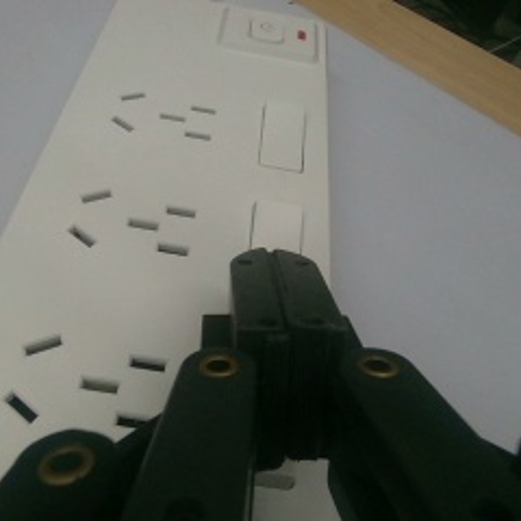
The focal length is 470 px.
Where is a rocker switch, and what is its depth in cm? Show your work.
Location: (276, 226)
Opposite edges: (254, 224), (302, 229)
Span in pixels = √((302 - 254)² + (229 - 224)²) = 48 px
Physical span ≈ 1.3 cm
Distance from the camera = focal length × physical span / span in pixels = 470 × 1.3 / 48 = 12.7 cm
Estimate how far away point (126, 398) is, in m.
0.099
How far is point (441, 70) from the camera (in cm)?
26.4
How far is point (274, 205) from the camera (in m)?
0.133
